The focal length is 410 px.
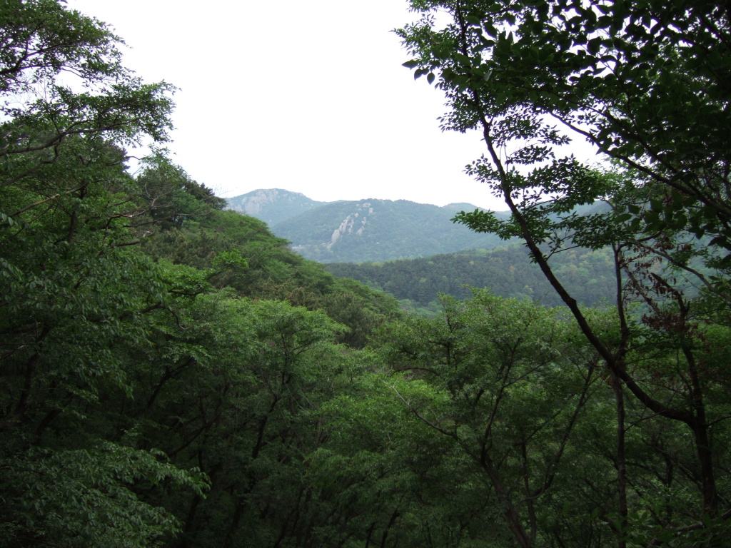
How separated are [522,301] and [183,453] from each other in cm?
1366

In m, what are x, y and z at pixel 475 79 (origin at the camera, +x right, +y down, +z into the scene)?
(0.71, -1.26, 2.63)

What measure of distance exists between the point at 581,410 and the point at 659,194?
6.21m

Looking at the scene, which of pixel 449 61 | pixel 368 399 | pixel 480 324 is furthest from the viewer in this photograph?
pixel 368 399

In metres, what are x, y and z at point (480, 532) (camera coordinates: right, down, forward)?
(2.85, 6.40, 10.08)

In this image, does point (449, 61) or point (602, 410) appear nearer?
point (449, 61)

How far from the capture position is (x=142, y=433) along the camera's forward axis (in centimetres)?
1147

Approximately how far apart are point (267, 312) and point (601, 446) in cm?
989

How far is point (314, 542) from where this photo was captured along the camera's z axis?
42.2 ft

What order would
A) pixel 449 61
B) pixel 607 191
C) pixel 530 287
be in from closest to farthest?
pixel 449 61 → pixel 607 191 → pixel 530 287

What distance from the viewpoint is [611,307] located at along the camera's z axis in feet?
27.8

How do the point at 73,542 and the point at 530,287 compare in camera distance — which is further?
the point at 530,287

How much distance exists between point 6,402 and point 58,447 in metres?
1.54

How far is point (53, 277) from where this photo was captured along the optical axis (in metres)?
4.91

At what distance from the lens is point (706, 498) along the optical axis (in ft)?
13.1

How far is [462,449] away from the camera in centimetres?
866

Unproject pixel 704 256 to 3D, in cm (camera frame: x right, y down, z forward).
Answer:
(423, -22, 509)

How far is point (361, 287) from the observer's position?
41.3 m

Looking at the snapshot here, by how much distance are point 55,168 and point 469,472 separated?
369 inches

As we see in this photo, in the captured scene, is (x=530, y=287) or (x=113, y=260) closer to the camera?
(x=113, y=260)

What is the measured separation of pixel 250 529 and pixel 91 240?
1122cm

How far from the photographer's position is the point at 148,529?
6.27 m

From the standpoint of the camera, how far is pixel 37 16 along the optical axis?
5.44m
